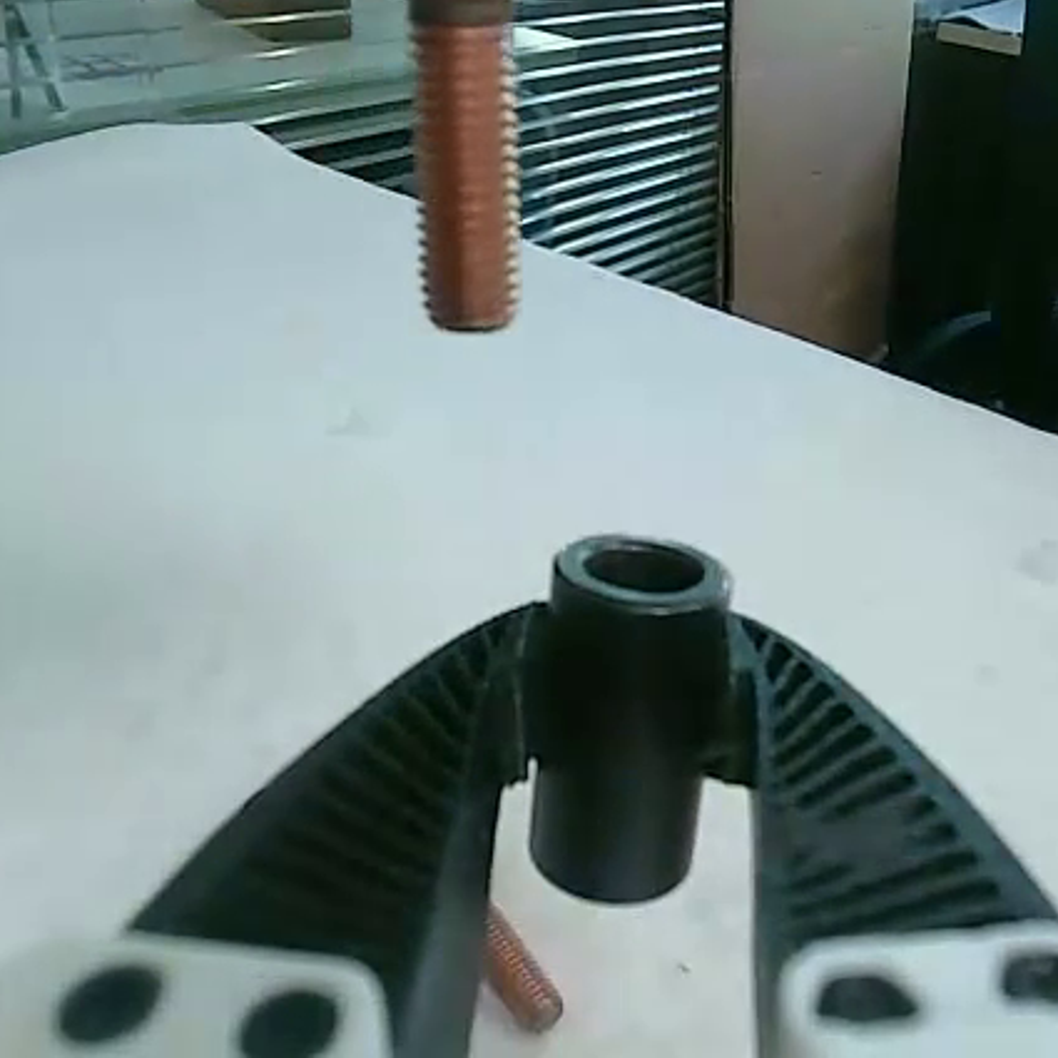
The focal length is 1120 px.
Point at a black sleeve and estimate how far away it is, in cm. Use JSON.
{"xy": [623, 738], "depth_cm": 12.1}
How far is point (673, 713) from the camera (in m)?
0.121
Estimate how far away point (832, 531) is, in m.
0.398
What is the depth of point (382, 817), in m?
0.094
